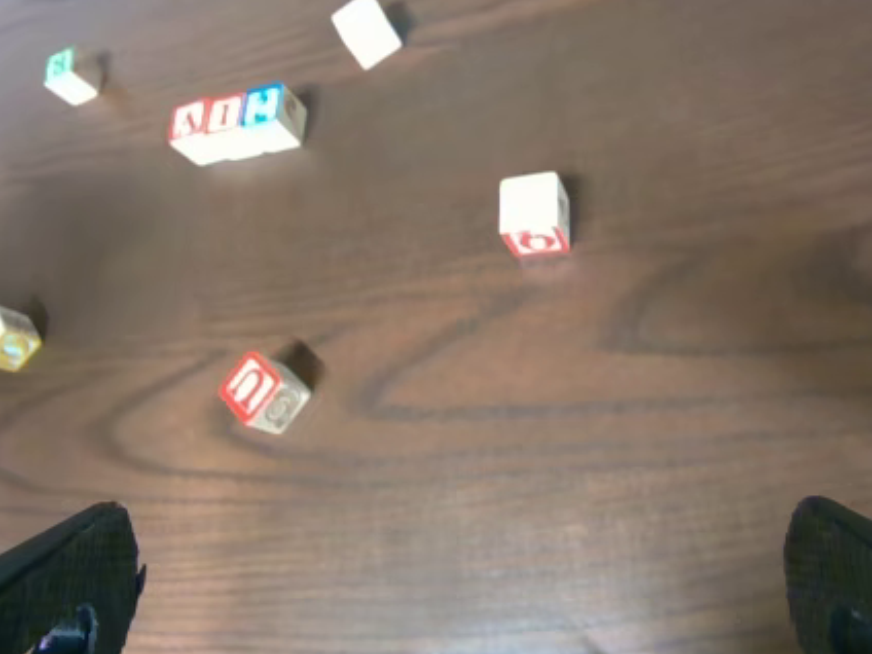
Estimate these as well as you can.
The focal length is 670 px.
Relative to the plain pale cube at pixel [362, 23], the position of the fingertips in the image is lower.
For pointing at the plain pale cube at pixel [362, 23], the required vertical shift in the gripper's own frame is up.
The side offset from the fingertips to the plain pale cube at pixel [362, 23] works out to 6 cm left.
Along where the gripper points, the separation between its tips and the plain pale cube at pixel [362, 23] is 39 cm.
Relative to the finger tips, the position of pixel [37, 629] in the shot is lower.
